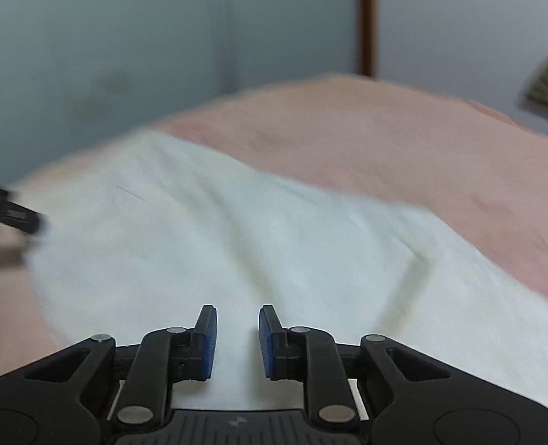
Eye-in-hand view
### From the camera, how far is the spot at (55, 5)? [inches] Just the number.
21.2

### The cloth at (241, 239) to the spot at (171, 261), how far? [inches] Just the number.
2.3

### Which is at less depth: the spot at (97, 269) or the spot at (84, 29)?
spot at (97, 269)

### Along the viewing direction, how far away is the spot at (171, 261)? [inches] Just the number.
9.8

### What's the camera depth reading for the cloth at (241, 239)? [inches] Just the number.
10.6

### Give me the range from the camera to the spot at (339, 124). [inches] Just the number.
18.9

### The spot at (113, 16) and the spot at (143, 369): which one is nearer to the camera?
spot at (143, 369)

